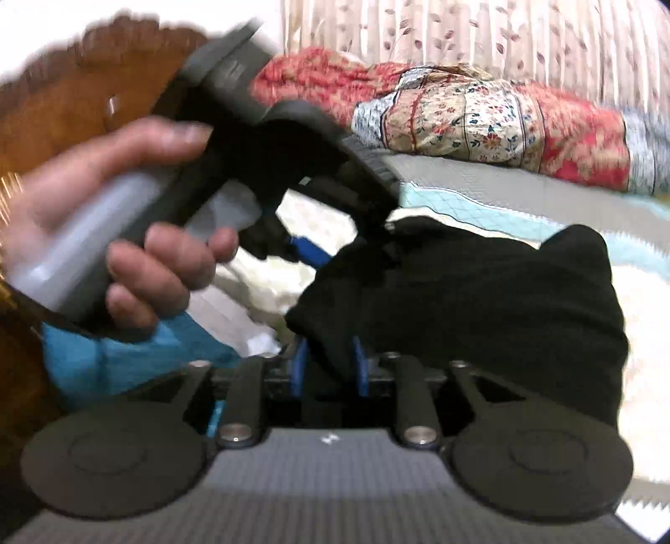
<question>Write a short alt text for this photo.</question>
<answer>Hand-held gripper and black cloth on a bed</answer>
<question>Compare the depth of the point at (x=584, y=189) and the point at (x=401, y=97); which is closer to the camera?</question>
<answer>Going with the point at (x=584, y=189).</answer>
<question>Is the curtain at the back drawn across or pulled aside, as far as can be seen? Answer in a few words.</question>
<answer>Drawn across</answer>
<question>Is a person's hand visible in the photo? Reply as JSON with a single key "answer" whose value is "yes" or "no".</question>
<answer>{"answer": "yes"}</answer>
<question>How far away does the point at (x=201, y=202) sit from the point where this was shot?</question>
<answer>It's about 15.1 centimetres away.</answer>
